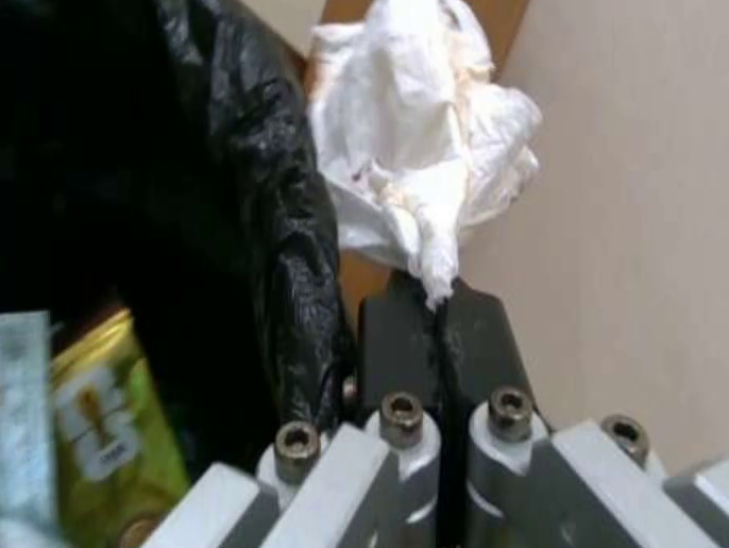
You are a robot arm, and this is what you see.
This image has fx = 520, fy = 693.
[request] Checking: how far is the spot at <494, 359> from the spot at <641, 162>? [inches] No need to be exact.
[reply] 25in.
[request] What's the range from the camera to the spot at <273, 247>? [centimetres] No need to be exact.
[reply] 13cm.
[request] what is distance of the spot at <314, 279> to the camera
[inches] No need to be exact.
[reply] 5in.
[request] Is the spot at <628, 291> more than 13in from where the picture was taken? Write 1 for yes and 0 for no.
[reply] 1
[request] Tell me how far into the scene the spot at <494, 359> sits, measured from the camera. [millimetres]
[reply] 105mm.
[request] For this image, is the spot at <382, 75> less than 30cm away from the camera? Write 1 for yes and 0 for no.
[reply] 1
